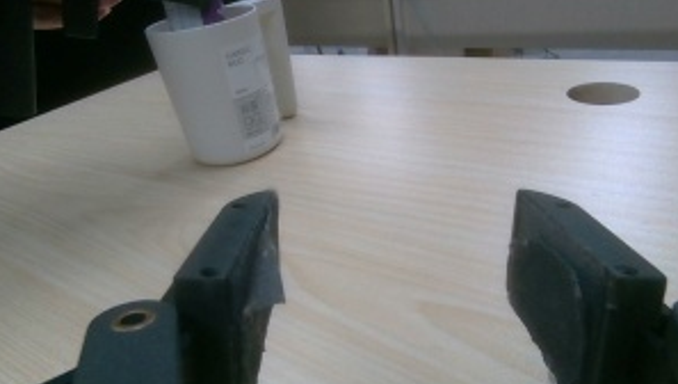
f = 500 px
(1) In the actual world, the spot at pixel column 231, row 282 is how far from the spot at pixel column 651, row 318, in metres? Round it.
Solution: 0.06
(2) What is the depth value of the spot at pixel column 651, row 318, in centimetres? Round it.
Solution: 7
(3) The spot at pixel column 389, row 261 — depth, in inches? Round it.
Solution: 9
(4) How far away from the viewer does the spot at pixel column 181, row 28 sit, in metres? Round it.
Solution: 0.33
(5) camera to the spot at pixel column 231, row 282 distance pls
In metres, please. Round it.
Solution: 0.07
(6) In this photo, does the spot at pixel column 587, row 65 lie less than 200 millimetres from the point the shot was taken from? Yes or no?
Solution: no
